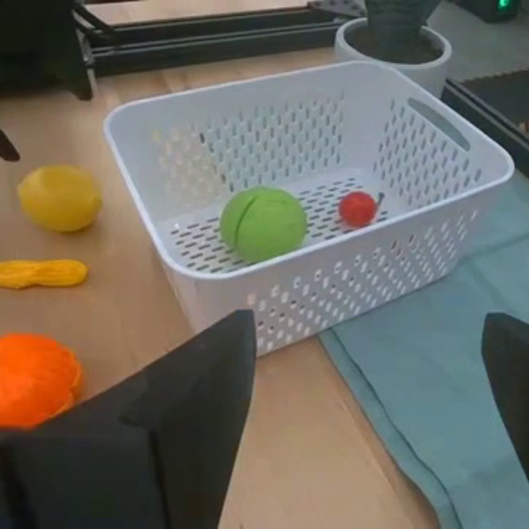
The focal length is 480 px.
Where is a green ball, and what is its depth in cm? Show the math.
Pixel: (262, 215)
Edge pixels: (222, 236), (302, 209)
Apparent span = √((302 - 222)² + (236 - 209)²) = 84 px
Real span ≈ 5.1 cm
Distance = focal length × real span / apparent span = 480 × 5.1 / 84 = 29.1 cm
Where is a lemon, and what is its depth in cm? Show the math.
Pixel: (59, 191)
Edge pixels: (19, 198), (100, 198)
Apparent span = 100 - 19 = 81 px
Real span ≈ 4.8 cm
Distance = focal length × real span / apparent span = 480 × 4.8 / 81 = 28.4 cm
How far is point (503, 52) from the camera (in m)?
2.76
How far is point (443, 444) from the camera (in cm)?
23.5
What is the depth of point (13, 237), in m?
0.31
